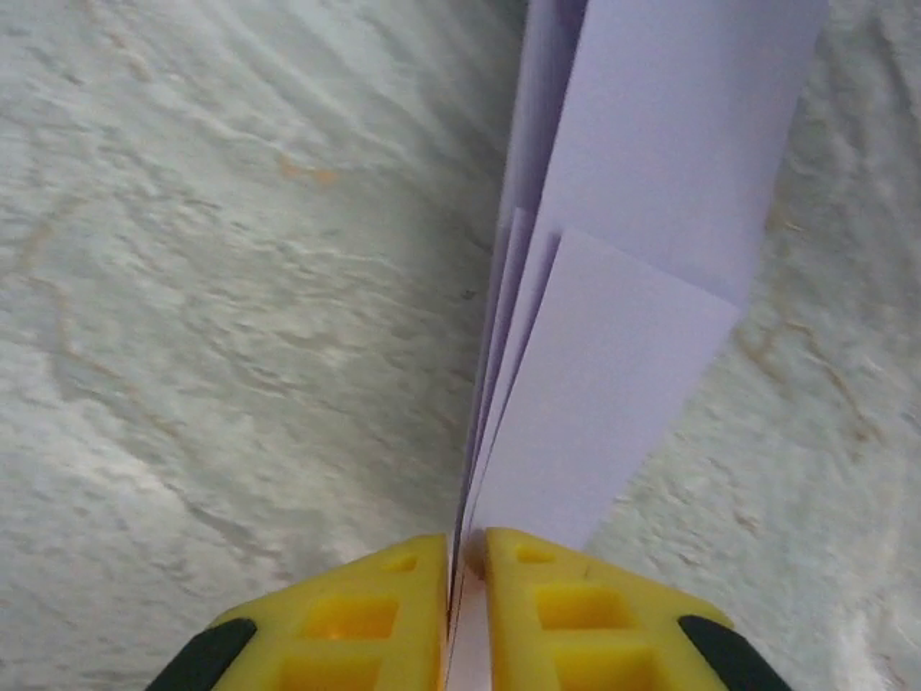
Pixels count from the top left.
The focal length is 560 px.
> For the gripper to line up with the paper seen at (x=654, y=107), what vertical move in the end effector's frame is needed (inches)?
Up 2.6 inches
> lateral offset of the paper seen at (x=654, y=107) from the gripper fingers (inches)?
Right 1.8 inches
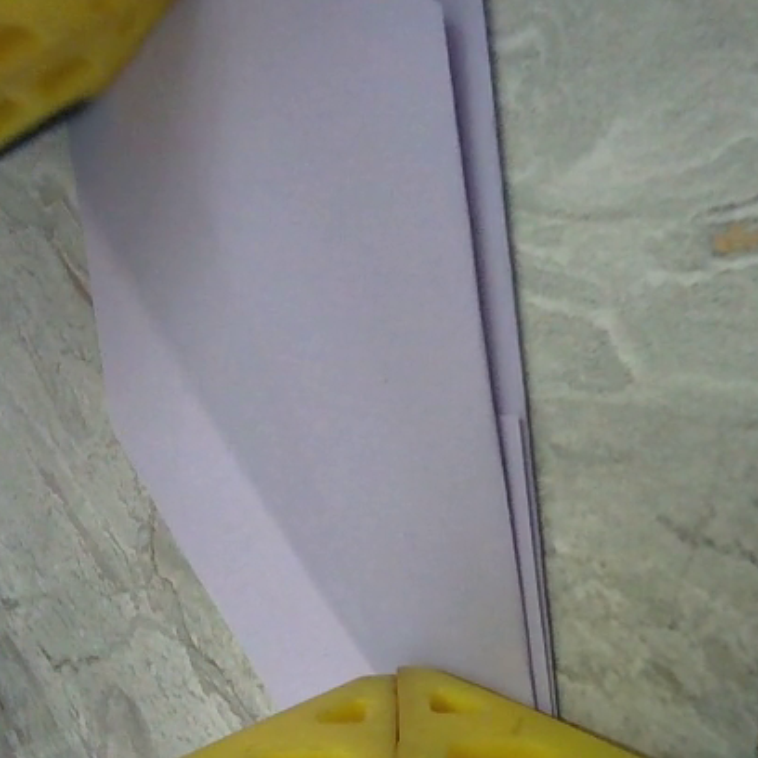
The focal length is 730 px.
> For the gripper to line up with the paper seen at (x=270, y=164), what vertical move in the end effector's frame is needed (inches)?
Up 2.5 inches
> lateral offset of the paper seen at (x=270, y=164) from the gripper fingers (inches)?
Left 0.7 inches
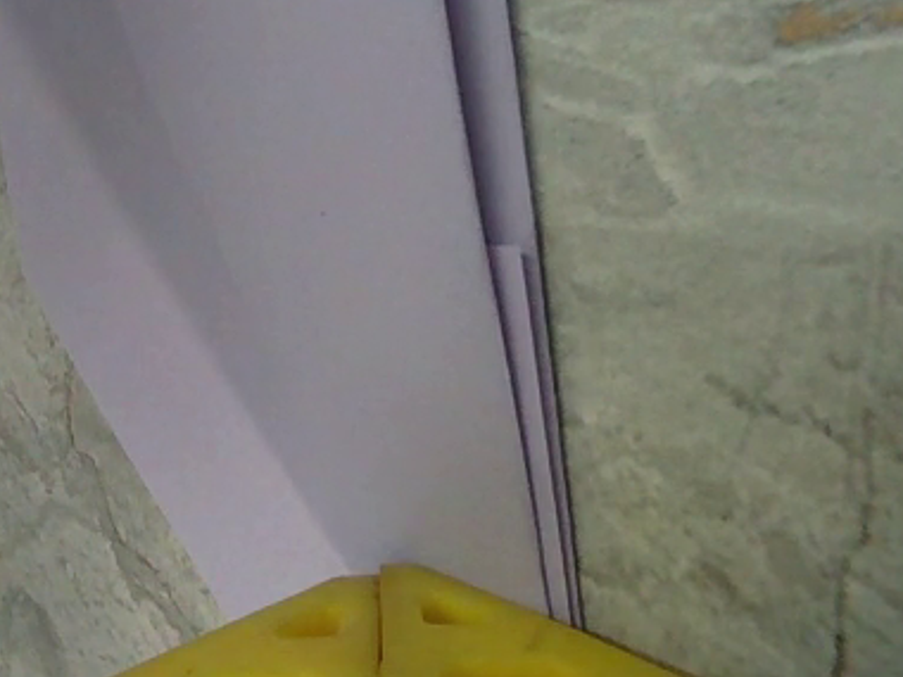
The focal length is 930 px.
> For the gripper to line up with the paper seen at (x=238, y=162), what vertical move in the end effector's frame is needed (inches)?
Up 1.5 inches
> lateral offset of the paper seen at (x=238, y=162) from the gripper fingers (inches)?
Left 0.6 inches
